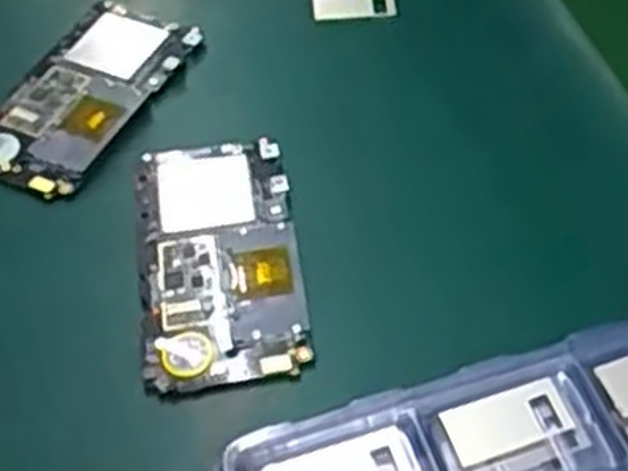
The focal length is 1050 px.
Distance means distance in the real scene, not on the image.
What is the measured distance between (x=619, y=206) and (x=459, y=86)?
110mm

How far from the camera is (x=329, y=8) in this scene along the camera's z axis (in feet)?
1.83

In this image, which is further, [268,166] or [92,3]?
[92,3]

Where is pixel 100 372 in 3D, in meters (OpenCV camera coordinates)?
(-0.083, 0.053, 0.423)

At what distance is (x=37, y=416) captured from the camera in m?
0.42

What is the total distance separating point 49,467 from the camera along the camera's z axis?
1.345ft

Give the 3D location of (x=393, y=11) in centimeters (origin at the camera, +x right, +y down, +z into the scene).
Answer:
(4.3, -12.1, 55.9)

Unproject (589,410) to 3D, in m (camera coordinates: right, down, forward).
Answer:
(0.099, 0.063, 0.377)

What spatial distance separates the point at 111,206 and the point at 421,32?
0.620 ft

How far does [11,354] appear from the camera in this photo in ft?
1.43

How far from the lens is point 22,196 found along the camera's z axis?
19.18 inches

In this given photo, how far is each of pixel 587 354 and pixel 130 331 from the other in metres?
0.18

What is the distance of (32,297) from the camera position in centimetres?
45.1

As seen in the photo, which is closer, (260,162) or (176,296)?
(176,296)

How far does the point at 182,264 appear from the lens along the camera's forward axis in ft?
1.47

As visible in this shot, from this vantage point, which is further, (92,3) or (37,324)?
(92,3)

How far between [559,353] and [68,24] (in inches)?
12.53

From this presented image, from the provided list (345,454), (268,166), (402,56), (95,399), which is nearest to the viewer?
(345,454)

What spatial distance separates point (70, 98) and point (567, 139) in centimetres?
24.2

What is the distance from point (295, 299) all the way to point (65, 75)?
7.28 inches

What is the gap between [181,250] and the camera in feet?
1.48

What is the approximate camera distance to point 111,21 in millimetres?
550

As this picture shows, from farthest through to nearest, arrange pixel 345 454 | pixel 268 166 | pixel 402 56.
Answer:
pixel 402 56 > pixel 268 166 > pixel 345 454
